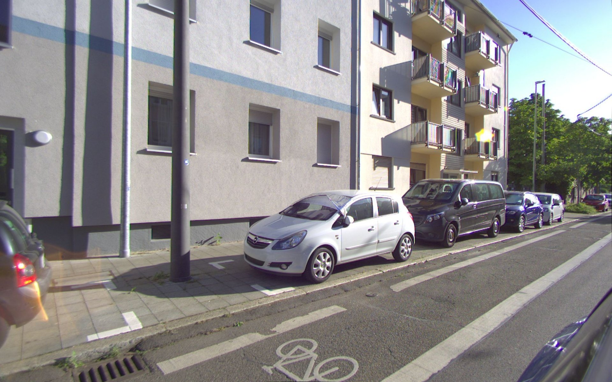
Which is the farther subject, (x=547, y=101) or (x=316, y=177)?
(x=547, y=101)

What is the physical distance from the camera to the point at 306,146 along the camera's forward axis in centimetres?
984

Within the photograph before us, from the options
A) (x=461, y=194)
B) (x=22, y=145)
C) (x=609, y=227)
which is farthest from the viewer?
(x=609, y=227)

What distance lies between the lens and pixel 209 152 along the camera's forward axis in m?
7.82

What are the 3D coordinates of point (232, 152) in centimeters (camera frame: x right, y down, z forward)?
(-180, -87, 821)

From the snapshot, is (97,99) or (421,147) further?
(421,147)

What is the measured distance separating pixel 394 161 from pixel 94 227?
10.8m

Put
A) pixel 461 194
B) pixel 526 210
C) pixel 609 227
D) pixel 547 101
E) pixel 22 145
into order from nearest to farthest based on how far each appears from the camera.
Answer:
pixel 22 145 → pixel 461 194 → pixel 526 210 → pixel 609 227 → pixel 547 101

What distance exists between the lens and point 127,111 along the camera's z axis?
21.2 feet

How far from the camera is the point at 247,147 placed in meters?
8.49

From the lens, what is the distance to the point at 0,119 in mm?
5571

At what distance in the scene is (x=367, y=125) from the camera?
39.7 ft

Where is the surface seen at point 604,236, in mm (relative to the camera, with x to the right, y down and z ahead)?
(10590, 1639, 11085)

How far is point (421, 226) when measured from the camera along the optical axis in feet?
27.9

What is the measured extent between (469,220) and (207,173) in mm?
7499

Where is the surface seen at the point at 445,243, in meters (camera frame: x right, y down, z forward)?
(3.90, 1.47, 8.60)

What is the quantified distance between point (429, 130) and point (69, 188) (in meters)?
12.6

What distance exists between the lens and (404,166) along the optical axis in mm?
13723

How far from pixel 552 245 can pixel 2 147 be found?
1336 centimetres

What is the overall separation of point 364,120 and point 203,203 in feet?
22.9

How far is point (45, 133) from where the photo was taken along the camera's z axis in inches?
228

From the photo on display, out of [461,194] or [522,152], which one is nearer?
[461,194]

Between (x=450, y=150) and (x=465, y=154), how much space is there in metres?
3.00
